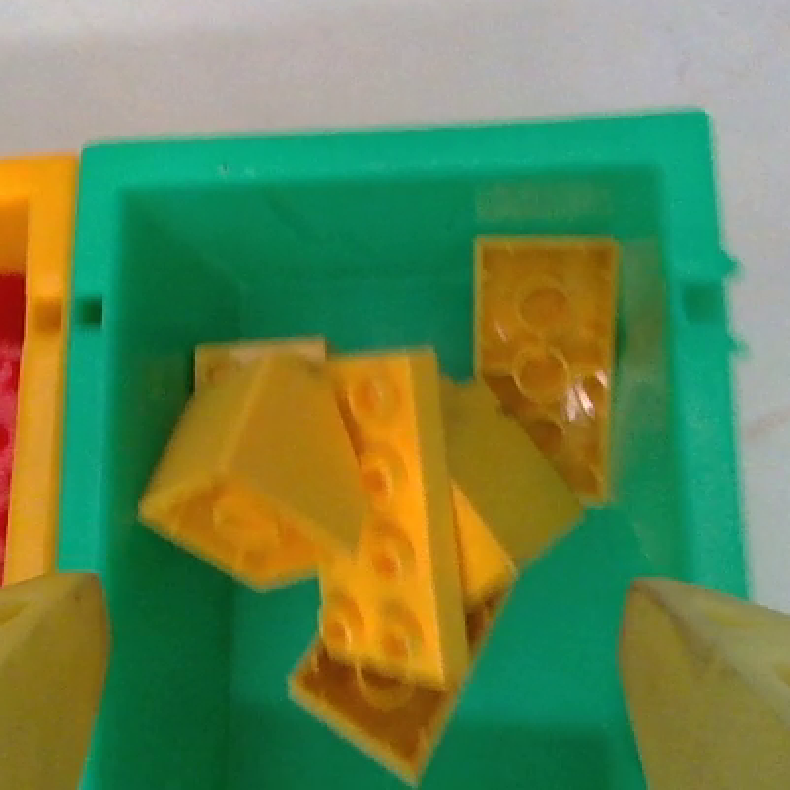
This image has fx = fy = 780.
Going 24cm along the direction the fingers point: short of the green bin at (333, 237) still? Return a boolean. false
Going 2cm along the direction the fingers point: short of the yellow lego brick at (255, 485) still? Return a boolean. true
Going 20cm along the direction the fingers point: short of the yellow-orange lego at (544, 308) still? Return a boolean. false
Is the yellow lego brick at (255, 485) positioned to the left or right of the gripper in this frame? The answer is left.
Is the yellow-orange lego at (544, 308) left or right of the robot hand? The answer is right.
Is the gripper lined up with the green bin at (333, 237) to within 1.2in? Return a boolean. true
